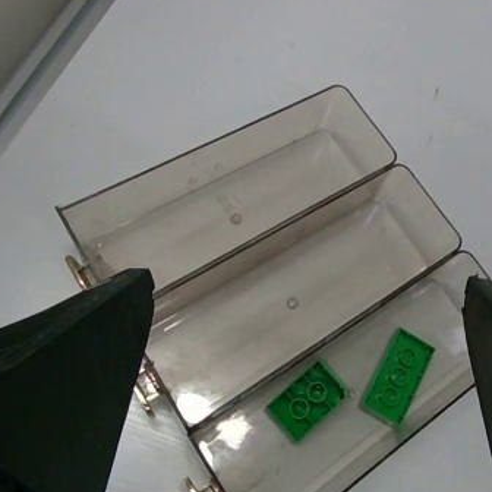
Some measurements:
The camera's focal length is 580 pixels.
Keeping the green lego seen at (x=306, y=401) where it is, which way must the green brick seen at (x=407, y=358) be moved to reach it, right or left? Left
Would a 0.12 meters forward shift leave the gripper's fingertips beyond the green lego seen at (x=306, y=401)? Yes
